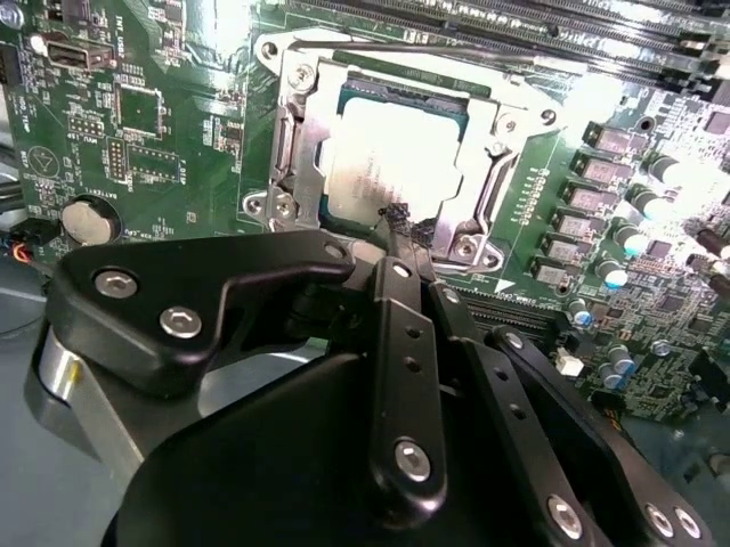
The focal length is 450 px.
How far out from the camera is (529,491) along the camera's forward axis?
6.5 centimetres

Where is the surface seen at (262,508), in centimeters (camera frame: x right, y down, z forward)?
(-1.3, 3.0, 5.6)

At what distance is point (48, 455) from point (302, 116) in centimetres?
13.7

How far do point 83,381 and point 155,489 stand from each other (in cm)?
2.8

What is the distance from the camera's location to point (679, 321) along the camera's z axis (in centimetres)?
18.2

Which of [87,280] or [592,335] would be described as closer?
[87,280]

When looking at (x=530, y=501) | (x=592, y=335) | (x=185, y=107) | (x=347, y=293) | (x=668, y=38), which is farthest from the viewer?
(x=592, y=335)

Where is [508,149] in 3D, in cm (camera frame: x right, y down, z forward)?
(4.9, -4.1, 15.2)

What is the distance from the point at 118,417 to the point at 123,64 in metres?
0.14

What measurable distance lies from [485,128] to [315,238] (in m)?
0.07

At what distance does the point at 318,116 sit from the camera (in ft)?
0.49

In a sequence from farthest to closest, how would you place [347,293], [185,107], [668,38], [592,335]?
[592,335], [185,107], [668,38], [347,293]

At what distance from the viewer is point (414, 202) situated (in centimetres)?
16.1

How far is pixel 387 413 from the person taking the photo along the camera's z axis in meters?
0.07

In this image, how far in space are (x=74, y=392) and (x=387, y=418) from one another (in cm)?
5.1

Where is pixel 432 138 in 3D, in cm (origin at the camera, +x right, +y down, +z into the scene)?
(2.3, -4.4, 14.9)

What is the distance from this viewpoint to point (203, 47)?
0.15 metres

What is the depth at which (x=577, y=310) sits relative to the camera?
0.582 ft

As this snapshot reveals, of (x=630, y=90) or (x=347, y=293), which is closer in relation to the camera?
(x=347, y=293)

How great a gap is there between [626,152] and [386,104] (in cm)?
8.3

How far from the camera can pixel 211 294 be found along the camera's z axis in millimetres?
80

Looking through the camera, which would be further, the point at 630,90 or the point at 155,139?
the point at 155,139

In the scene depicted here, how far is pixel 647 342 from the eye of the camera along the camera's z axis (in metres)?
0.19
